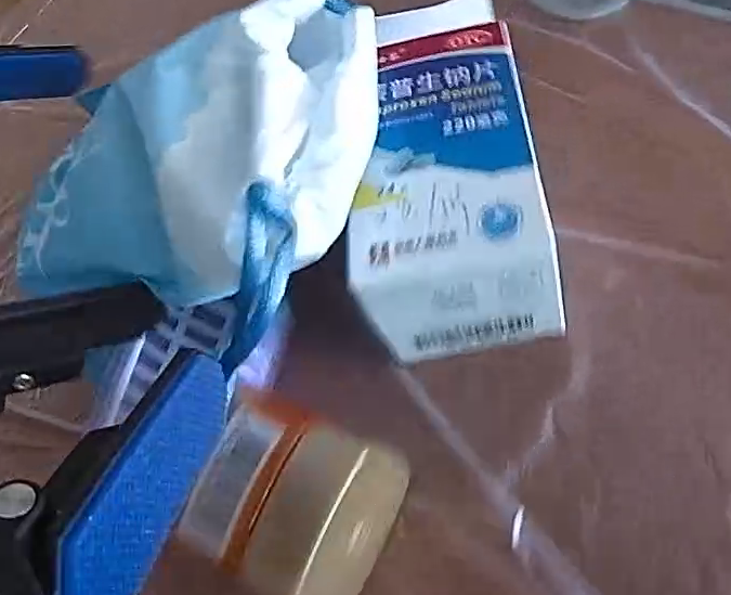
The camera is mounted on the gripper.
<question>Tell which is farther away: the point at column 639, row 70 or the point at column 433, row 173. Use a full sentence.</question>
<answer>As for the point at column 639, row 70 and the point at column 433, row 173, the farther away is the point at column 639, row 70.</answer>
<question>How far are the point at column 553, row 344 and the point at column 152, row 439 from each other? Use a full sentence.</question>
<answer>The point at column 152, row 439 lies at a distance from the point at column 553, row 344 of about 0.109 metres.</answer>
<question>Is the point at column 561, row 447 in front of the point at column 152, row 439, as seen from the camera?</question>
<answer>no</answer>
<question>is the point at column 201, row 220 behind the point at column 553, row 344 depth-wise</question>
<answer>no</answer>
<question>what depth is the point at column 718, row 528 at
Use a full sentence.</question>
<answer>The point at column 718, row 528 has a depth from the camera of 0.134 metres.</answer>
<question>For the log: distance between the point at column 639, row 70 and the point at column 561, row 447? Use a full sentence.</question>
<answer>In the real scene, the point at column 639, row 70 and the point at column 561, row 447 are separated by 0.128 metres, point to point.</answer>
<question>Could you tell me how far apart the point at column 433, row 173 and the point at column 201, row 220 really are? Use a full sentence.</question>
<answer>The real-world distance between the point at column 433, row 173 and the point at column 201, row 220 is approximately 0.055 metres.</answer>
